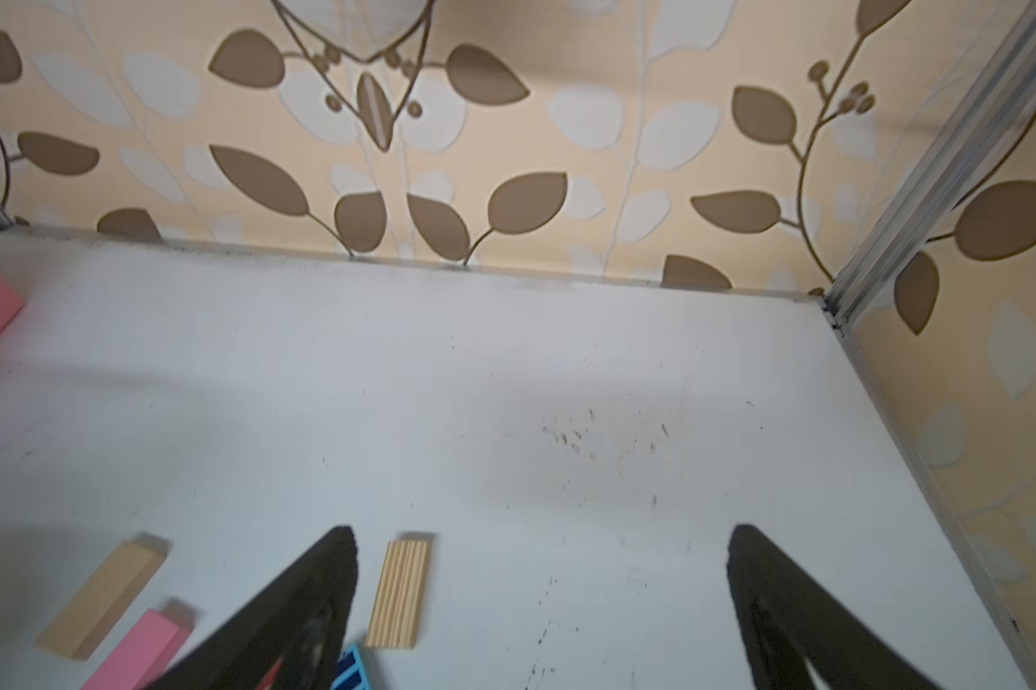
Does the ribbed block located at (399, 591) fit in 2 centimetres of space side to side? True or false?
Answer:
False
